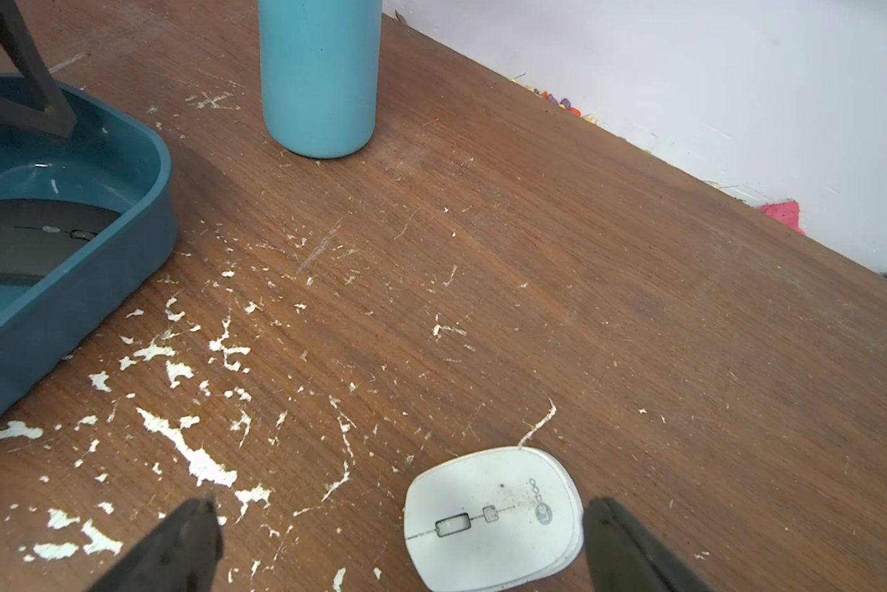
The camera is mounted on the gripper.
Before I go further, how long is the white mouse at <491, 507>? (in cm) Roughly is fine. Answer: 9 cm
I need to know which is nearer the camera, the black mouse at <6, 243> or the white mouse at <491, 507>. Answer: The white mouse
